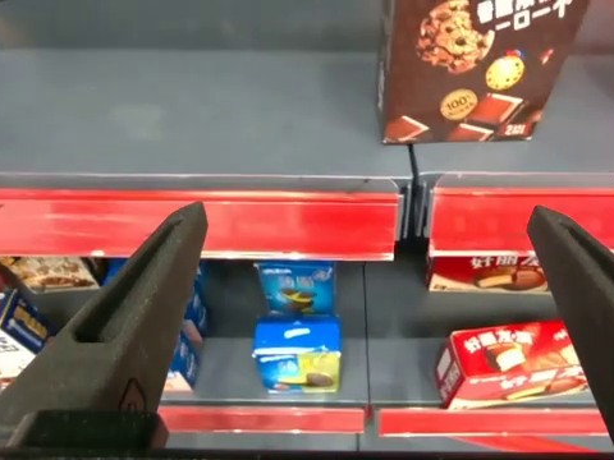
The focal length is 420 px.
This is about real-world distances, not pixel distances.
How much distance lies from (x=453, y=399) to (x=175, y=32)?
0.505 meters

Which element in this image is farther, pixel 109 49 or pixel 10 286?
pixel 10 286

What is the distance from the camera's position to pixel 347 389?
0.576m

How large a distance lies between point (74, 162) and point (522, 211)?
0.848 feet

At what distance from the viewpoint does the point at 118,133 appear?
0.881 feet

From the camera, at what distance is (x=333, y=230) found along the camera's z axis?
0.242m

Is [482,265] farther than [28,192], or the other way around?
[482,265]

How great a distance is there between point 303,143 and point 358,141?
0.110 ft

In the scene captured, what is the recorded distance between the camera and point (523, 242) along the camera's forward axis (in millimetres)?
239

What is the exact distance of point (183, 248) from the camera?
0.349ft

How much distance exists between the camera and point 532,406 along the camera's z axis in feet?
1.765

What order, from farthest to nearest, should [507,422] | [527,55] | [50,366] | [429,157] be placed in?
[507,422], [429,157], [527,55], [50,366]

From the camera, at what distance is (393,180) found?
0.234 meters

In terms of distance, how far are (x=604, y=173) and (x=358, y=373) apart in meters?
0.445

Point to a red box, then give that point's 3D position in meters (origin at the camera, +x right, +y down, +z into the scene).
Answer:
(511,364), at (0.238, 0.157, 0.468)

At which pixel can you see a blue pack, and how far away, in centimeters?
(298,352), 48.1 centimeters

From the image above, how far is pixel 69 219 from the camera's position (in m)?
0.249

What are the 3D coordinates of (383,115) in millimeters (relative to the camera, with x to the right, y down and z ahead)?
(44, -66, 239)

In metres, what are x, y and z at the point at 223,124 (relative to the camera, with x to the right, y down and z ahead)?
(-0.052, -0.067, 0.270)
